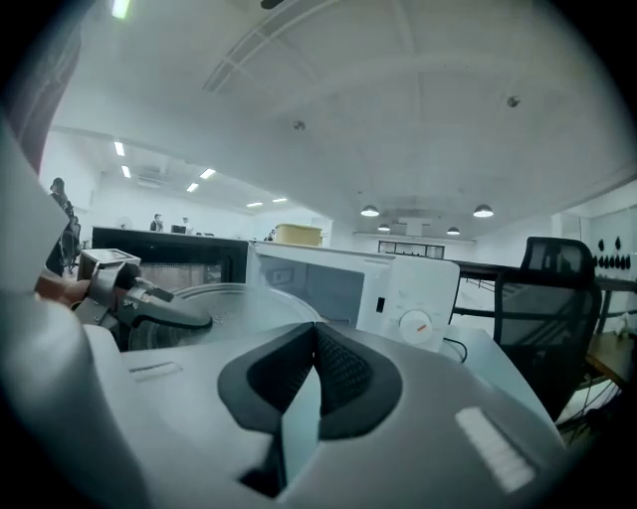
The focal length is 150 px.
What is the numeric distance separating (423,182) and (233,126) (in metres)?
4.716

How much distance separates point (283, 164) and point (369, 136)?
1.986 m

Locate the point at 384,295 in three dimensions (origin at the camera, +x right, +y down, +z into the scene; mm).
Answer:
(103, 70, 213)

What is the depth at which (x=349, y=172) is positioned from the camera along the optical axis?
385.1cm

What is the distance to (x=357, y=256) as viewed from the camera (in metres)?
0.238

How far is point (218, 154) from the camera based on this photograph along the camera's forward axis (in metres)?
2.127

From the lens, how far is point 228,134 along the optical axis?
1975 millimetres

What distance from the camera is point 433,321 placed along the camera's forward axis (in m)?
0.146

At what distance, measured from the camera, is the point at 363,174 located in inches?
150.61

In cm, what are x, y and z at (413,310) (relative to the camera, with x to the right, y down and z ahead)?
(12.0, 7.6, 16.1)

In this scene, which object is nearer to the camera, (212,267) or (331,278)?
(212,267)

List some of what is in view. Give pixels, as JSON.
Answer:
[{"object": "plate", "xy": [239, 303]}]

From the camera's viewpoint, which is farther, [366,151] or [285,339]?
[366,151]

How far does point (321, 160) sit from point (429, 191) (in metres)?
3.338

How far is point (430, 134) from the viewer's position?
2146 millimetres

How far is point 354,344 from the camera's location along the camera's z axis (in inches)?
2.84

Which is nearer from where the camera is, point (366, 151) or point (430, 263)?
point (430, 263)

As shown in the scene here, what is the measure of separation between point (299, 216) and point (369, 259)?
5.928 metres
